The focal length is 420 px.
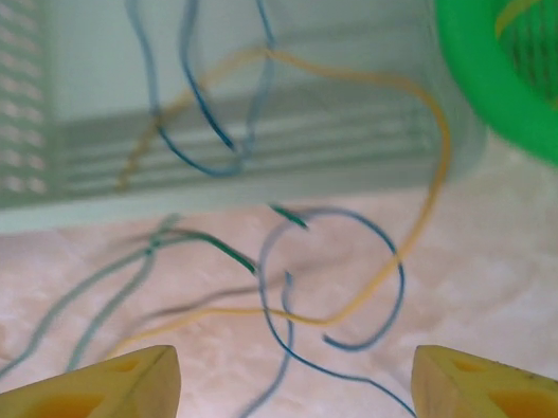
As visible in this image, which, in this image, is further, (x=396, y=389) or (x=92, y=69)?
(x=92, y=69)

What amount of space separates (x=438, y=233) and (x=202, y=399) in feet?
0.561

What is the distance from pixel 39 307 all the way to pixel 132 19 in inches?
7.92

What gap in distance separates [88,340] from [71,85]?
0.169 m

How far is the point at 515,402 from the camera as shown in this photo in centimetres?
7.0

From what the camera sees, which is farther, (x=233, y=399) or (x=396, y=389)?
(x=233, y=399)

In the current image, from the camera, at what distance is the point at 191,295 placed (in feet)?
0.845

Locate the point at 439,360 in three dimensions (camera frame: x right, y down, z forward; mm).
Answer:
(31, 30, 80)

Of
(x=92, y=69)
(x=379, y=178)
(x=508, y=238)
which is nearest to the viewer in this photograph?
(x=379, y=178)

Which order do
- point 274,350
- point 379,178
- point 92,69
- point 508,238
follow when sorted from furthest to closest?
1. point 92,69
2. point 274,350
3. point 508,238
4. point 379,178

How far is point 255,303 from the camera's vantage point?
0.247 meters

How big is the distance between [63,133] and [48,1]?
9.0 cm

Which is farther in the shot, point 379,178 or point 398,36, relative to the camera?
point 398,36

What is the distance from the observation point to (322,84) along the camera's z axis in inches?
9.31

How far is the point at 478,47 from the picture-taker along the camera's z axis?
0.129 m

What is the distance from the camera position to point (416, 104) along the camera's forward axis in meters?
0.222

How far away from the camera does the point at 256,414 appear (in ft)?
0.805

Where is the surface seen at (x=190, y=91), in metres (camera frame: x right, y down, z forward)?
(-0.054, -0.072, 0.258)

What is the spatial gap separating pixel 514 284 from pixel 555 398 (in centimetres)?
16.6

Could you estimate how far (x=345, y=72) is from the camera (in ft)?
0.765

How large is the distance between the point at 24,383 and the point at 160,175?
17.4cm

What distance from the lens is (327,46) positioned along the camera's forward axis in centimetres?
23.6

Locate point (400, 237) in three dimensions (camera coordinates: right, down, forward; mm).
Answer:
(67, 16, 227)
